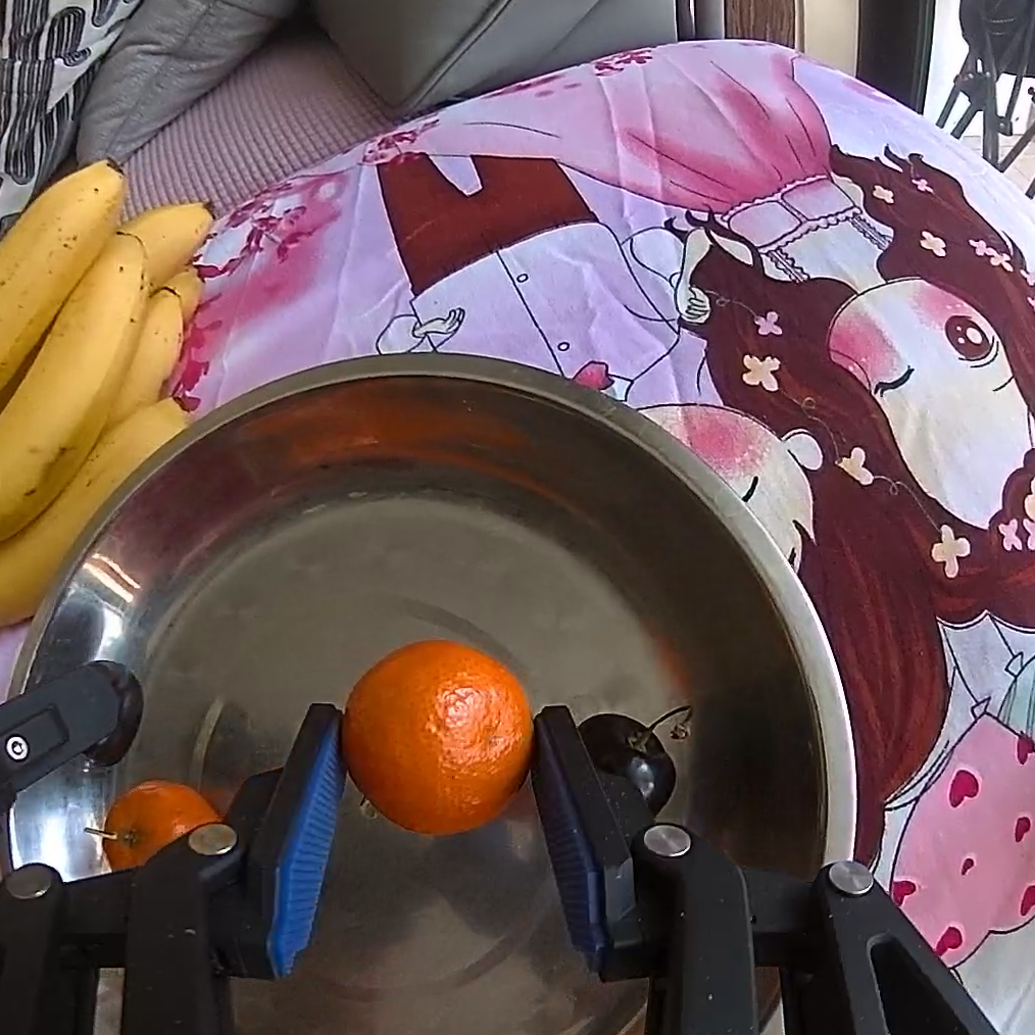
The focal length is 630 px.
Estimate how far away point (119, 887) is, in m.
0.07
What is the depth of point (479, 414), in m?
0.17
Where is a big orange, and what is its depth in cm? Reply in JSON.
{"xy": [438, 736], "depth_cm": 10.5}
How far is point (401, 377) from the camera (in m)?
0.17
